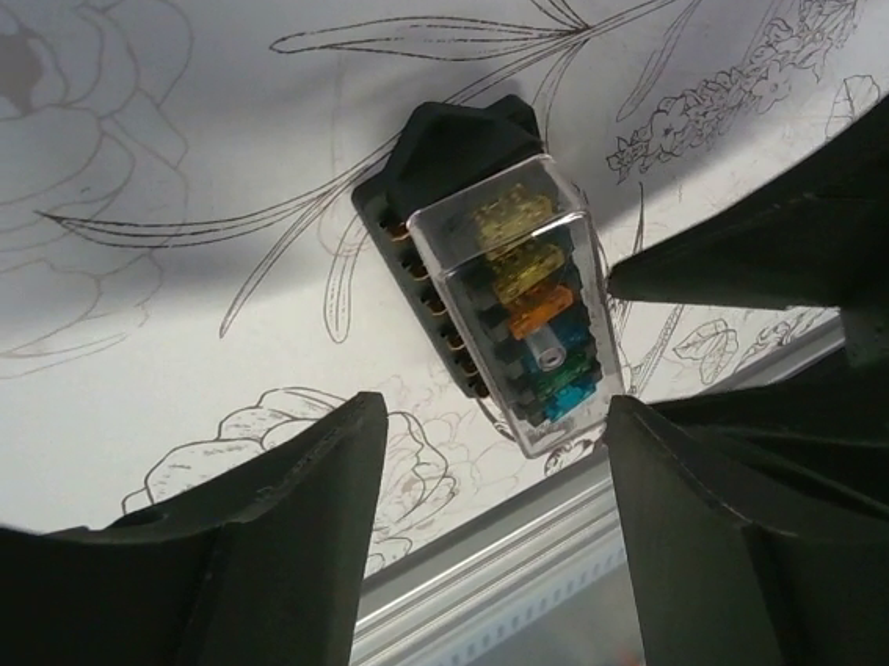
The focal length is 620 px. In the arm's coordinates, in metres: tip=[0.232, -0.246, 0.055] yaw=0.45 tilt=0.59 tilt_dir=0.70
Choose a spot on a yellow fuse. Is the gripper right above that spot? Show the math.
Yellow fuse: pixel (521, 267)
Going straight down, the gripper lands at: (388, 296)
Gap right in the picture ≈ 0.021 m
Gap up in the picture ≈ 0.025 m
Picture right, in the arm's axes = (cos(yaw), sin(yaw)) = (cos(0.45), sin(0.45)) = (0.900, 0.435)
Picture up, in the arm's axes = (-sin(yaw), cos(yaw)) = (-0.435, 0.900)
Move = gap right × picture right + gap up × picture up = 0.021 × (0.900, 0.435) + 0.025 × (-0.435, 0.900) = (0.008, 0.032) m
New position = tip + move = (0.232, -0.246) + (0.008, 0.032) = (0.240, -0.214) m
Length of the move = √(0.008² + 0.032²) = 0.033 m
Lined up (within 0.02 m)? 0.033 ≥ 0.02, so no
